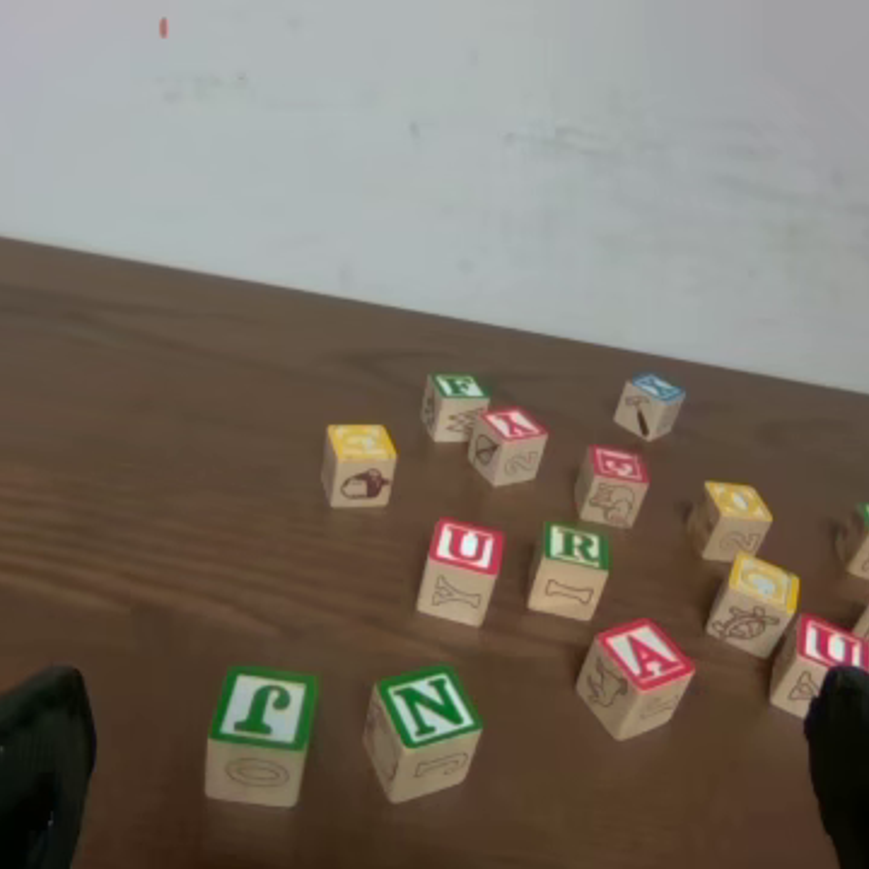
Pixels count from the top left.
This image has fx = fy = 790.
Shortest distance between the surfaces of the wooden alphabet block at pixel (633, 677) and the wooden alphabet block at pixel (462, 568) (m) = 0.05
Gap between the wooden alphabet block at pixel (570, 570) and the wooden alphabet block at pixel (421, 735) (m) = 0.08
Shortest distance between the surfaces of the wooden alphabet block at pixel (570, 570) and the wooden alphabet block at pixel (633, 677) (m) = 0.03
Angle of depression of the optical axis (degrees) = 31
